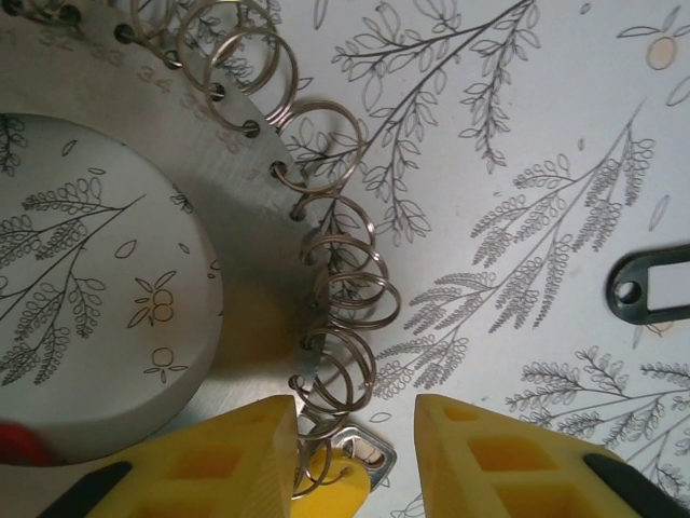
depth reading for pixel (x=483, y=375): 12.7 cm
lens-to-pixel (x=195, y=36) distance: 9.9 cm
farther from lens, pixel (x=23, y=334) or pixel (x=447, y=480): pixel (x=23, y=334)
